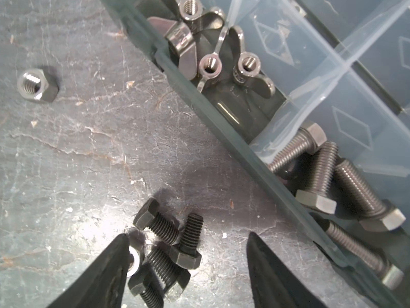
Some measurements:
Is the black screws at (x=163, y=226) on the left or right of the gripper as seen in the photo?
Left.

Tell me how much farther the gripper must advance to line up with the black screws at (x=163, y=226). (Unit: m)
0.030 meters.

